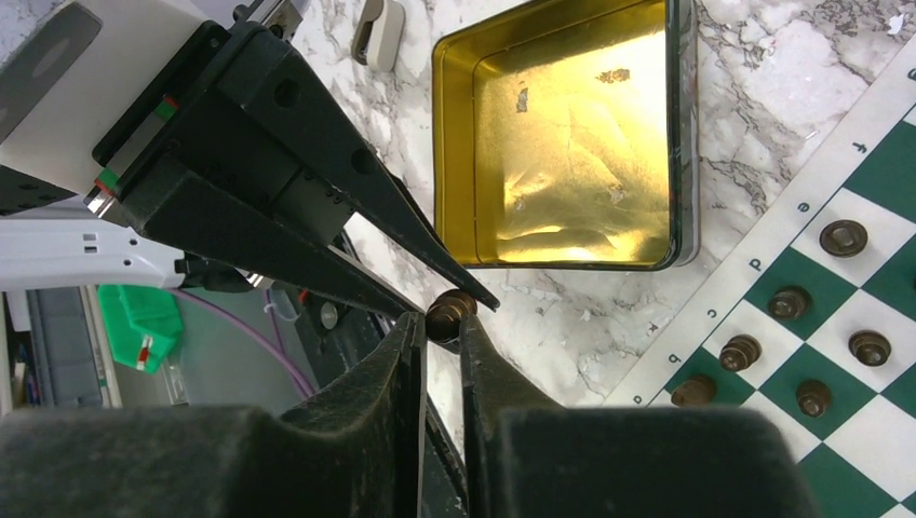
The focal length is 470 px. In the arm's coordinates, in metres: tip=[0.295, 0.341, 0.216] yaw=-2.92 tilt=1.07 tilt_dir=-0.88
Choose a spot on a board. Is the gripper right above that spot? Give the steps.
Board: pixel (853, 183)
Spot straight below the gripper: (651, 297)
Error right in the image ≈ 0.102 m
Error up in the image ≈ 0.059 m
Image right, in the arm's axes = (cos(yaw), sin(yaw)) = (cos(-2.92), sin(-2.92)) = (-0.976, -0.220)
Image up, in the arm's axes = (-sin(yaw), cos(yaw)) = (0.220, -0.976)
Move = error right × image right + error up × image up = 0.102 × (-0.976, -0.220) + 0.059 × (0.220, -0.976) = (-0.087, -0.080) m
Target = tip + move = (0.295, 0.341) + (-0.087, -0.080) = (0.208, 0.261) m
Distance to move = √((-0.087)² + (-0.080)²) = 0.118 m
Lined up (within 0.02 m)? 0.118 ≥ 0.02, so no
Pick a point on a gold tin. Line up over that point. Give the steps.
Gold tin: pixel (564, 80)
Spot straight below the gripper: (651, 297)
Error right in the image ≈ -0.055 m
Error up in the image ≈ 0.154 m
Image right, in the arm's axes = (cos(yaw), sin(yaw)) = (cos(-2.92), sin(-2.92)) = (-0.976, -0.220)
Image up, in the arm's axes = (-sin(yaw), cos(yaw)) = (0.220, -0.976)
Move = error right × image right + error up × image up = -0.055 × (-0.976, -0.220) + 0.154 × (0.220, -0.976) = (0.088, -0.138) m
Target = tip + move = (0.295, 0.341) + (0.088, -0.138) = (0.383, 0.203) m
Distance to move = √(0.088² + (-0.138)²) = 0.164 m
Lined up before moving (within 0.02 m)? 0.164 ≥ 0.02, so no
